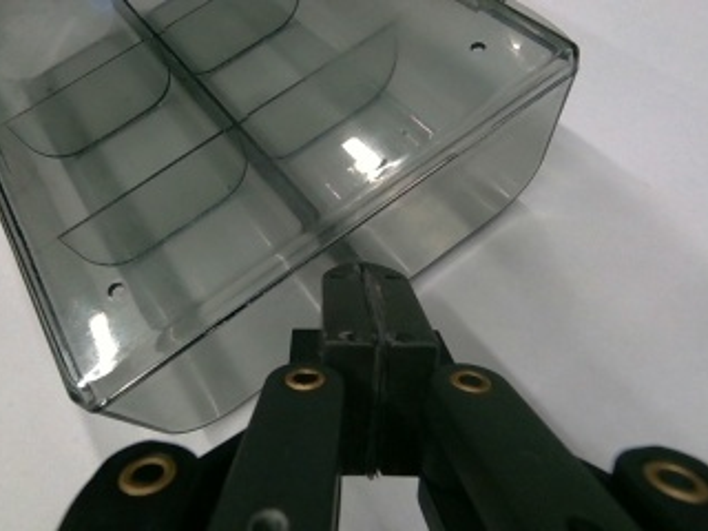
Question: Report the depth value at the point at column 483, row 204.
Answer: ~0.141 m

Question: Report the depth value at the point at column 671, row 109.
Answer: ~0.158 m

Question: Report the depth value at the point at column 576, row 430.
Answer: ~0.117 m

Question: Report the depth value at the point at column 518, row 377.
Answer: ~0.124 m

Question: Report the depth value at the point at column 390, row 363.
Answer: ~0.074 m

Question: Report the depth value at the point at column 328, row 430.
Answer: ~0.059 m

